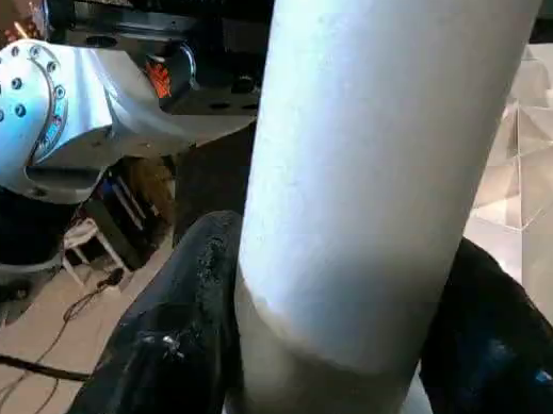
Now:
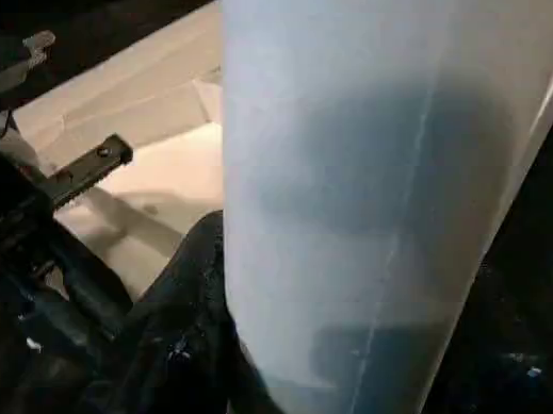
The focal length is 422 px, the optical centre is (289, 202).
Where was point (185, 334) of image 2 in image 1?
on the gripper
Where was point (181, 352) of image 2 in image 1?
on the gripper
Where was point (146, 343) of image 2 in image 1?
on the gripper
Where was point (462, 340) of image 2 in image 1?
on the gripper
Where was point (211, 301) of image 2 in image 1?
on the gripper
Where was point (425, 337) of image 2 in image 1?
on the gripper
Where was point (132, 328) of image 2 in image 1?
on the gripper
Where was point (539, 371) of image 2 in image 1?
on the gripper
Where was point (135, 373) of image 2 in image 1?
on the gripper
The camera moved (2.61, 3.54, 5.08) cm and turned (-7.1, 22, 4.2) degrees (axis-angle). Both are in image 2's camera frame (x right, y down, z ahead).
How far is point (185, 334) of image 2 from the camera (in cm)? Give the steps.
In image 1: it moves with the camera, so can't triangulate
Estimated depth ≈ 6.2 cm
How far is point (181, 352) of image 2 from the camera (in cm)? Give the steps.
In image 1: it moves with the camera, so can't triangulate
Estimated depth ≈ 6.1 cm
